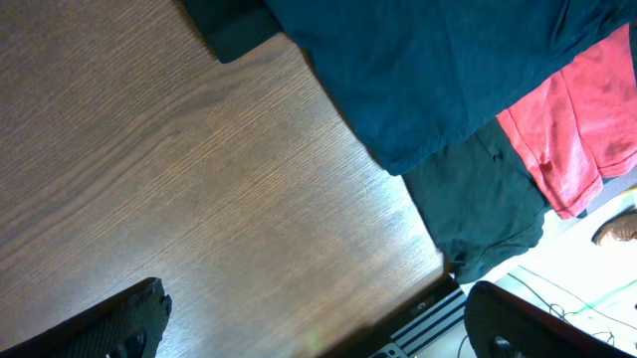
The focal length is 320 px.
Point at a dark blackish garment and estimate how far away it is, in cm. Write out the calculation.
Location: (483, 207)
Opposite edges: (429, 233), (529, 173)
Apparent span = √((529 - 429)² + (233 - 173)²) = 117 px
True span ≈ 12.0 cm
Depth = focal length × true span / apparent span = 320 × 12.0 / 117 = 32.8 cm
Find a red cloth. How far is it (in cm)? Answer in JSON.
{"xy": [569, 124], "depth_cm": 31.5}
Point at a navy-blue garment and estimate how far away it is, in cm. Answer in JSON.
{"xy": [428, 64], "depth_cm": 25.9}
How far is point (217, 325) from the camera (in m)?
0.339
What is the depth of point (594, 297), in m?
0.468
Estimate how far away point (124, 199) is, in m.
0.267
